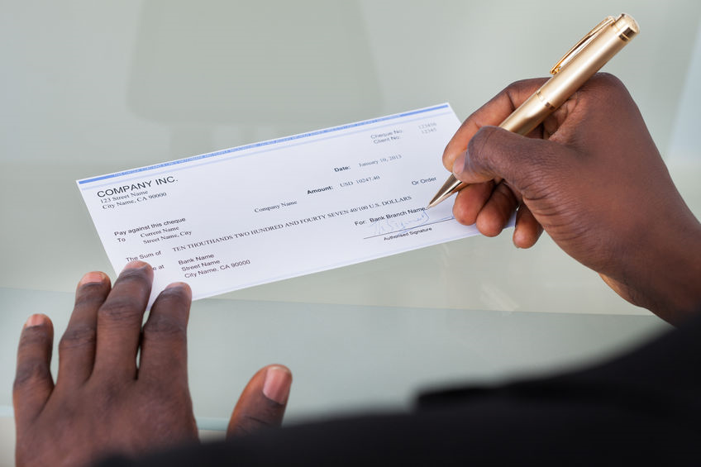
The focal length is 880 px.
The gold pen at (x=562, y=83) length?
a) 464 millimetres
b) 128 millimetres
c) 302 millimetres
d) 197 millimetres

b

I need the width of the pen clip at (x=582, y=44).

4 millimetres.

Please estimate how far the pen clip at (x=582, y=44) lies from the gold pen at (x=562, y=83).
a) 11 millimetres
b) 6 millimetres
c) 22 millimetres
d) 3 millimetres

c

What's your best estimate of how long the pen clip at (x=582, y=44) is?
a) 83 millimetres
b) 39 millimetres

b

